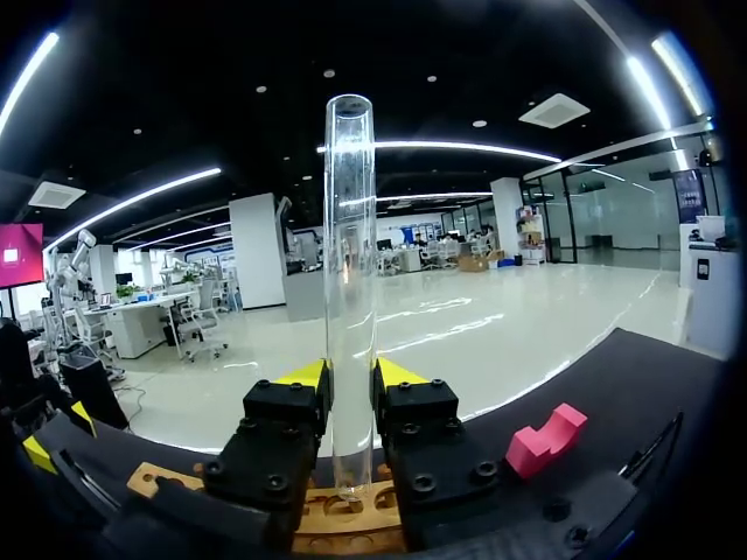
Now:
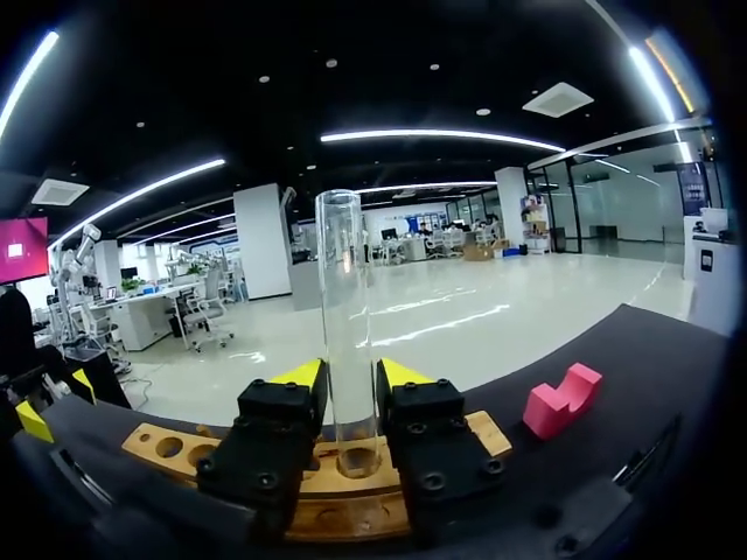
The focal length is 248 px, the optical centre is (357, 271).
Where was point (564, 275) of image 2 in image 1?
[559, 285]
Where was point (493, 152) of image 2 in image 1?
[488, 163]
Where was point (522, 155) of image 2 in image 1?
[518, 166]
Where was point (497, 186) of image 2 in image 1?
[493, 196]
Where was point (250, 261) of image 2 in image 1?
[245, 271]
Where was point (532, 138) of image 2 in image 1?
[528, 149]
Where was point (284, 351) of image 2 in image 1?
[278, 363]
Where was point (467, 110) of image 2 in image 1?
[463, 122]
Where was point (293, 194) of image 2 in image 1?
[288, 204]
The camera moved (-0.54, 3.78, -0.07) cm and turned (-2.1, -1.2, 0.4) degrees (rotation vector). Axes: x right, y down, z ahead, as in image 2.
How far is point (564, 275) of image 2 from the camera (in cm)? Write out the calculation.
In image 1: (559, 285)
Lens distortion: too large to triangulate
Estimated depth ~ 294.9 cm
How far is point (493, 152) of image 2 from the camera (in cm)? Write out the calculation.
In image 1: (488, 163)
Lens distortion: too large to triangulate
Estimated depth ~ 430.5 cm
